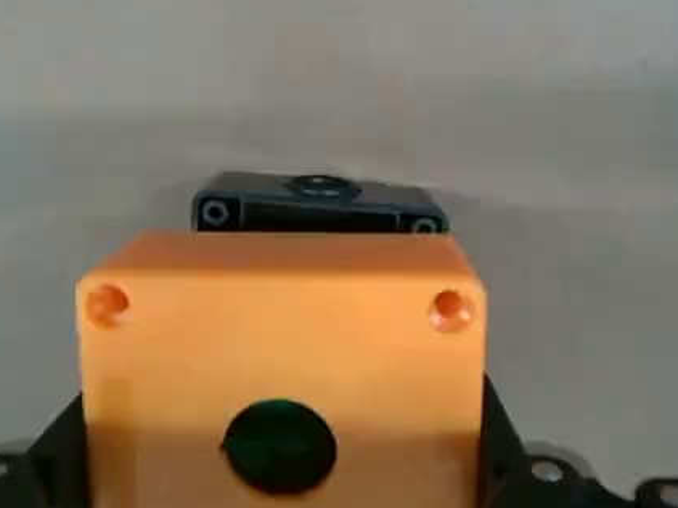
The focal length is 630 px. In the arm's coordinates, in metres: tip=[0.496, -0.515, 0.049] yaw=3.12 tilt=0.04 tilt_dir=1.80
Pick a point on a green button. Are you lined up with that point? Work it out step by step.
Green button: at (277, 447)
Spot straight below the gripper: (295, 387)
Offset right in the image ≈ -0.001 m
Offset up in the image ≈ 0.008 m, ignoring height (the point only appears below the landing spot because of the viewpoint)
Image right, in the arm's axes = (cos(yaw), sin(yaw)) = (cos(3.12), sin(3.12)) = (-1.000, 0.022)
Image up, in the arm's axes = (-sin(yaw), cos(yaw)) = (-0.022, -1.000)
Move = offset right × image right + offset up × image up = -0.001 × (-1.000, 0.022) + 0.008 × (-0.022, -1.000) = (0.001, -0.008) m
Goal = tip + move = (0.496, -0.515) + (0.001, -0.008) = (0.497, -0.523) m
Length of the move = √(0.001² + (-0.008)²) = 0.008 m
Lined up (within 0.02 m)? 0.008 < 0.02, so yes
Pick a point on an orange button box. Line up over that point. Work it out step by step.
Orange button box: at (277, 320)
Spot straight below the gripper: (295, 387)
Offset right in the image ≈ -0.001 m
Offset up in the image ≈ 0.033 m
Image right, in the arm's axes = (cos(yaw), sin(yaw)) = (cos(3.12), sin(3.12)) = (-1.000, 0.022)
Image up, in the arm's axes = (-sin(yaw), cos(yaw)) = (-0.022, -1.000)
Move = offset right × image right + offset up × image up = -0.001 × (-1.000, 0.022) + 0.033 × (-0.022, -1.000) = (0.000, -0.033) m
Goal = tip + move = (0.496, -0.515) + (0.000, -0.033) = (0.496, -0.548) m
Length of the move = √(0.000² + (-0.033)²) = 0.033 m
Lined up to begin with (within 0.02 m)? 0.033 ≥ 0.02, so no
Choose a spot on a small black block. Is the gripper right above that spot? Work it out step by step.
Small black block: at (318, 208)
Spot straight below the gripper: (295, 387)
Offset right in the image ≈ 0.005 m
Offset up in the image ≈ 0.042 m
Image right, in the arm's axes = (cos(yaw), sin(yaw)) = (cos(3.12), sin(3.12)) = (-1.000, 0.022)
Image up, in the arm's axes = (-sin(yaw), cos(yaw)) = (-0.022, -1.000)
Move = offset right × image right + offset up × image up = 0.005 × (-1.000, 0.022) + 0.042 × (-0.022, -1.000) = (-0.006, -0.042) m
Goal = tip + move = (0.496, -0.515) + (-0.006, -0.042) = (0.490, -0.557) m
Length of the move = √((-0.006)² + (-0.042)²) = 0.042 m
Lined up (within 0.02 m)? 0.042 ≥ 0.02, so no
